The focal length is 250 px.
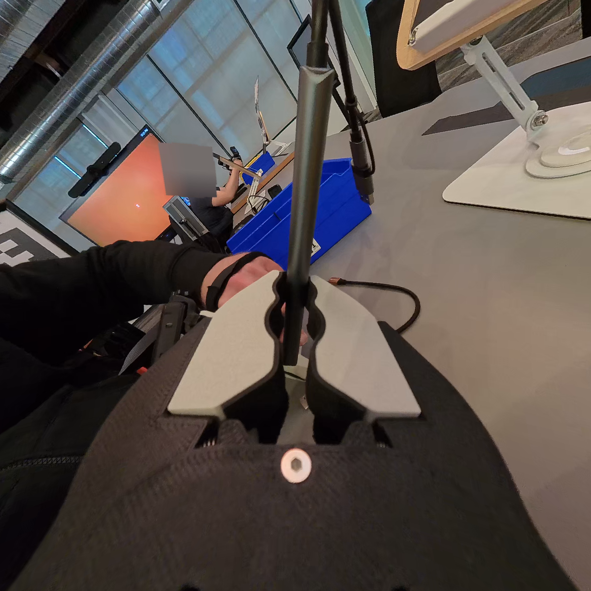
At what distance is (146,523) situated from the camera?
0.137ft

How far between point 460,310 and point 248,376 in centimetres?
22.4

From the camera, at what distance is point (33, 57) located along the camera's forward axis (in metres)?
2.750

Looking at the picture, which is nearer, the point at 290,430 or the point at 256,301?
the point at 256,301

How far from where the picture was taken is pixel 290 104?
4508 millimetres

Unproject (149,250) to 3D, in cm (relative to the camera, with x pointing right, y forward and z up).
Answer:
(-23.7, 40.3, 7.3)

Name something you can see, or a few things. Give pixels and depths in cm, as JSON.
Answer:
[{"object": "blue bin", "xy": [329, 220], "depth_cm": 43.4}, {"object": "grey connector", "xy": [363, 179], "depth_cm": 17.9}, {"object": "slim dark grey hub", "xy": [308, 191], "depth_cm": 8.6}]

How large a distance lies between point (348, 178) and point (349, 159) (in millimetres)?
29

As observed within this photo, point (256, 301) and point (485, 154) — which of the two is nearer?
point (256, 301)

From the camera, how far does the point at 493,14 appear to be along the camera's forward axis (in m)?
0.195

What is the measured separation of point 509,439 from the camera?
150 millimetres

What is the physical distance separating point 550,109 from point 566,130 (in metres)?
0.088

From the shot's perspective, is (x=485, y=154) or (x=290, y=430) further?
(x=485, y=154)

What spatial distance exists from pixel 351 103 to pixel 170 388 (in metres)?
0.173

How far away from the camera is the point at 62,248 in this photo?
718 millimetres

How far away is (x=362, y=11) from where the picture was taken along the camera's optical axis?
3856 mm

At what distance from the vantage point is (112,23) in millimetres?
3088

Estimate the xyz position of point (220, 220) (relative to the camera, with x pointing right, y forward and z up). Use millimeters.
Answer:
(-635, 2093, 635)
